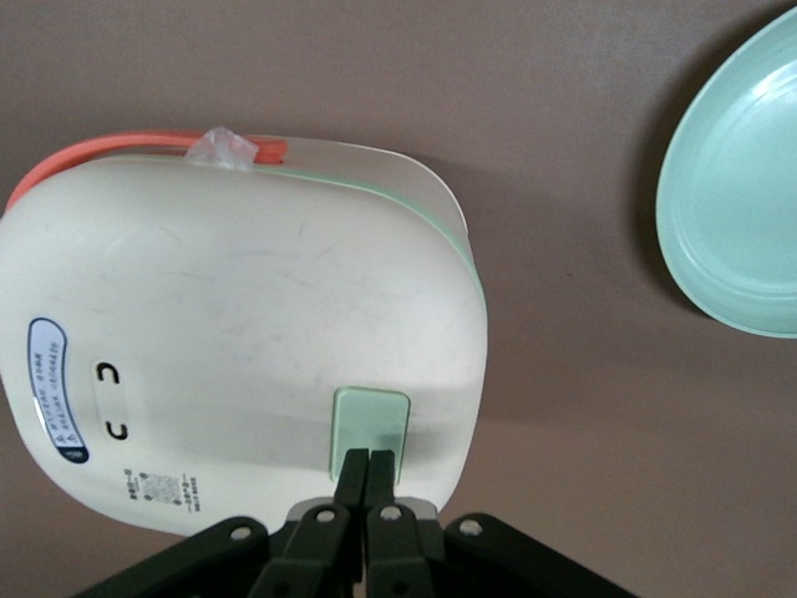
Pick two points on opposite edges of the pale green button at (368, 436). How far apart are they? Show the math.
Actual span ≈ 2.6 cm
Edges: (332, 432), (405, 440)
Span in the image = √((405 - 332)² + (440 - 432)²) = 73 px
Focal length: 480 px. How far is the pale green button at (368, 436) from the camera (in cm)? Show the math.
Depth = focal length · actual span / span in the image = 480 · 2.6 / 73 = 17.1 cm
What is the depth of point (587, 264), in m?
0.324
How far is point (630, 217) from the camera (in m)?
0.309
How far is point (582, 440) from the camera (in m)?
0.382
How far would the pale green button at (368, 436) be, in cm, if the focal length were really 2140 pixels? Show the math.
Depth = focal length · actual span / span in the image = 2140 · 2.6 / 73 = 76.2 cm
